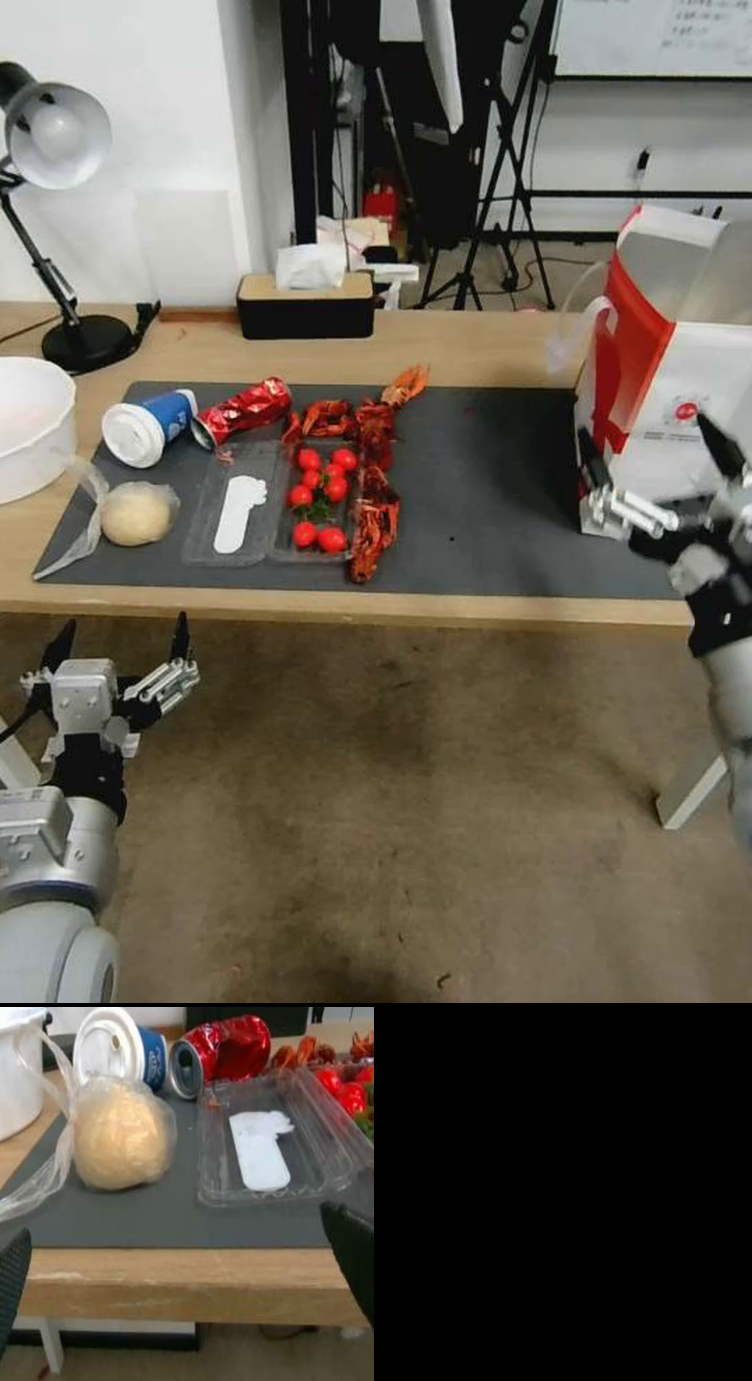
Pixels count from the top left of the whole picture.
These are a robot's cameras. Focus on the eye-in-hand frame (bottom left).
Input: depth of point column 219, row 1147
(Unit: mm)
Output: 316 millimetres
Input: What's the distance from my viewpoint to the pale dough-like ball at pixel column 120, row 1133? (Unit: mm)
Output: 260 millimetres
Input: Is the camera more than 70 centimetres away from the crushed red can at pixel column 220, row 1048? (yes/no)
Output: No
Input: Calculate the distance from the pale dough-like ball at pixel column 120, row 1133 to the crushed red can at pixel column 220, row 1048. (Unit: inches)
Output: 8.0 inches
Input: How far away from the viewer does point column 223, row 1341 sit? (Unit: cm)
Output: 118.2 centimetres
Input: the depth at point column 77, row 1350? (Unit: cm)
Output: 114.6 centimetres
